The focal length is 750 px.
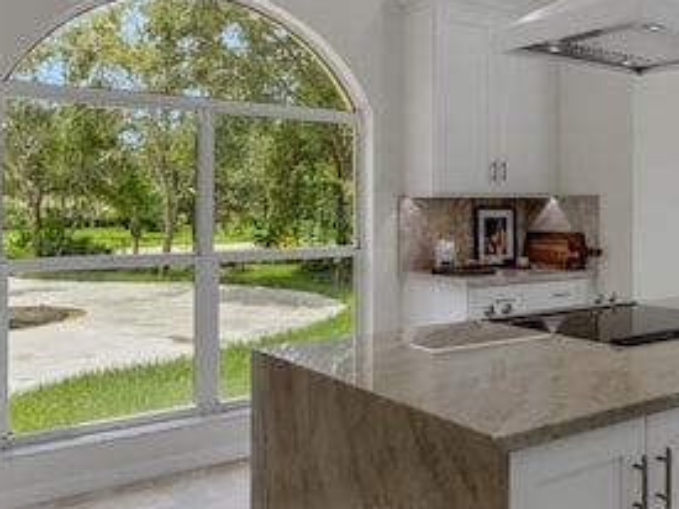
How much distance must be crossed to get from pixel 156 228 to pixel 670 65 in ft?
8.66

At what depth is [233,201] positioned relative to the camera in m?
4.21

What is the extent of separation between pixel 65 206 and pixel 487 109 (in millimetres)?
2397

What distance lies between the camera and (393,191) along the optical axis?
14.9ft

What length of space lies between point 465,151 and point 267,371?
2634 millimetres

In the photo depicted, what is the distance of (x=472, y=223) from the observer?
487 centimetres

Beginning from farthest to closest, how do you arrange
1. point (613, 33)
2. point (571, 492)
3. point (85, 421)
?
1. point (85, 421)
2. point (613, 33)
3. point (571, 492)

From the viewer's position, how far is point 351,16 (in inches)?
171

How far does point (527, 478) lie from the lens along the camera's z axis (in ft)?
4.60

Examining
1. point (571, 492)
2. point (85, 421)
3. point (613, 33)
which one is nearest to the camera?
point (571, 492)

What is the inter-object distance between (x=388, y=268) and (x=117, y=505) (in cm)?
190

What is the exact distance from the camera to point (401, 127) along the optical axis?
453 cm

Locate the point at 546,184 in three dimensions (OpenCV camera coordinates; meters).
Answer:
(1.39, -0.47, 4.79)

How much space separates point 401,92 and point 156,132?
1.45m

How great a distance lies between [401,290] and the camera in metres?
4.64

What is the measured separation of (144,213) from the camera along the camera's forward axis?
13.2ft

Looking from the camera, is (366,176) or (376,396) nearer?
(376,396)

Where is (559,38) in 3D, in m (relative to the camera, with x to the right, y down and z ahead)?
(0.73, -0.72, 2.36)

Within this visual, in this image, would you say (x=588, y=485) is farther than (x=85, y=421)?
No

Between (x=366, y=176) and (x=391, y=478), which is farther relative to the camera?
(x=366, y=176)

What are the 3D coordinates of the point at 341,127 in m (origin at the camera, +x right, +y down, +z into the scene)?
(0.04, -0.77, 4.52)

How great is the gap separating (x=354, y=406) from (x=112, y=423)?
257 cm

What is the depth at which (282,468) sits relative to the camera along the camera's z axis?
207 cm
